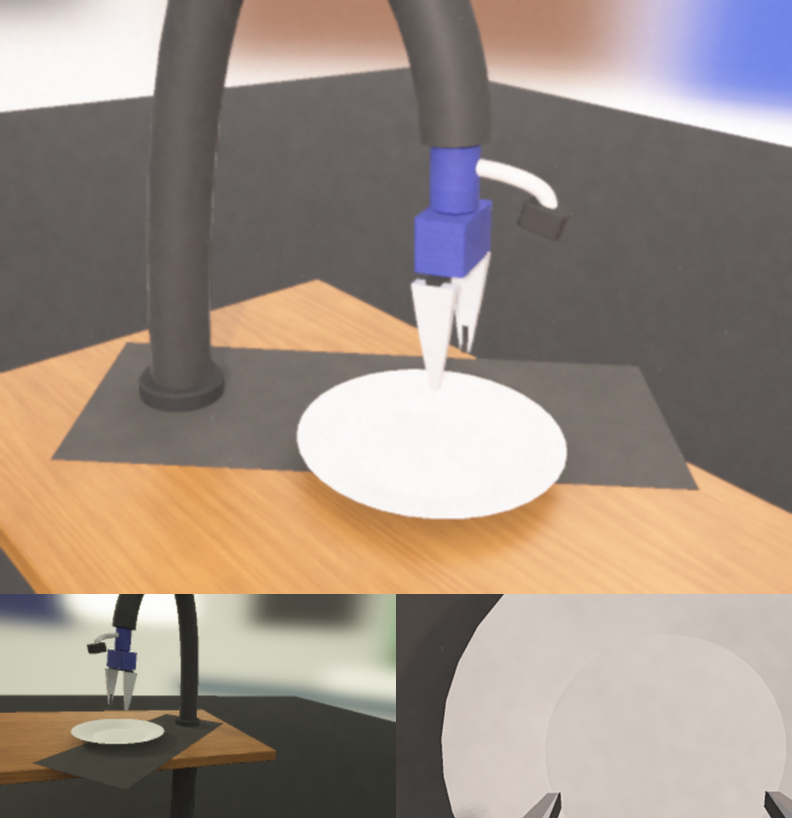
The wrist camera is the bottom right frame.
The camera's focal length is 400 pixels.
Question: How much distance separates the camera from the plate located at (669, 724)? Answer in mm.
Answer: 239 mm.

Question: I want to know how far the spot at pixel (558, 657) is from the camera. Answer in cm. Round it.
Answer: 23 cm.

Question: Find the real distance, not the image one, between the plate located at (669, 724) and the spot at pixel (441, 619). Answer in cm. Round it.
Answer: 15 cm.

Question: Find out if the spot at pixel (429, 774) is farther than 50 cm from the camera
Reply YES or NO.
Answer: NO.

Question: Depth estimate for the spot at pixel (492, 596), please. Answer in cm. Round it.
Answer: 24 cm.

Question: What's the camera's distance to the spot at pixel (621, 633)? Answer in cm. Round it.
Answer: 23 cm.

